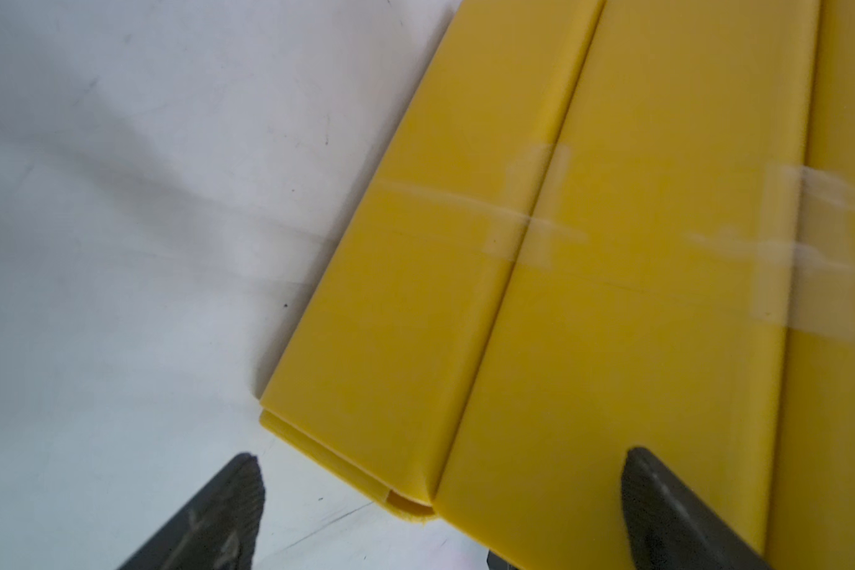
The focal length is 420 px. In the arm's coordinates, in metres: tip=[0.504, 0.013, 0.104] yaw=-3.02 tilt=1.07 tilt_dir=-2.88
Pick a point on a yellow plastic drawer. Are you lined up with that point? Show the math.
Yellow plastic drawer: at (368, 389)
Where the gripper would land if lowered vertically: (200, 352)
Offset right in the picture: about 0.025 m
Offset up in the picture: about -0.013 m
Picture right, in the arm's axes = (cos(yaw), sin(yaw)) = (cos(-3.02), sin(-3.02)) = (-0.993, -0.121)
Picture up, in the arm's axes = (-sin(yaw), cos(yaw)) = (0.121, -0.993)
Move = offset right * picture right + offset up * picture up = 0.025 * (-0.993, -0.121) + (-0.013) * (0.121, -0.993) = (-0.026, 0.010) m
Target = tip + move = (0.504, 0.013) + (-0.026, 0.010) = (0.478, 0.023) m
Distance to move = sqrt((-0.026)^2 + 0.010^2) = 0.028 m
Lined up (within 0.02 m)? 0.028 >= 0.02, so no
